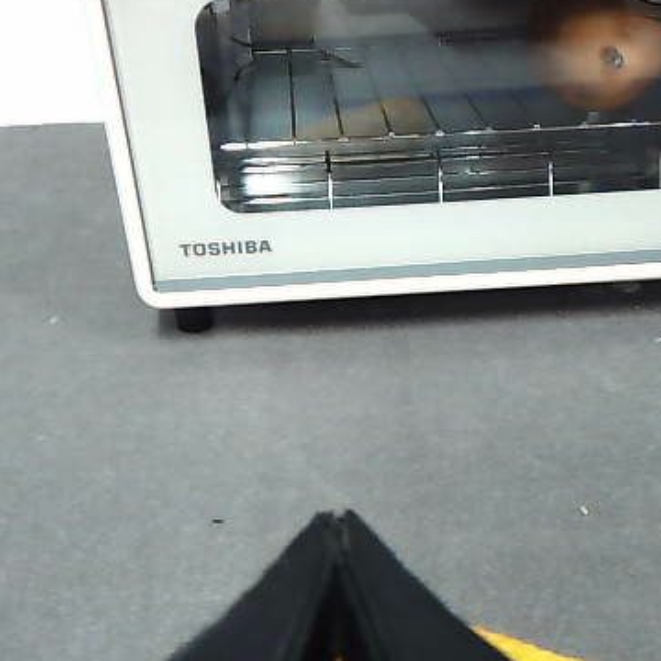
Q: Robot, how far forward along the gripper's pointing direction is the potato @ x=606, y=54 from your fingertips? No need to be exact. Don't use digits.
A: Ten inches
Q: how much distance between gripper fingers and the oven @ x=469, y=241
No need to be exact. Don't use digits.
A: Eleven inches
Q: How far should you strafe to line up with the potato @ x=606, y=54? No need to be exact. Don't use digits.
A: Four inches to the right
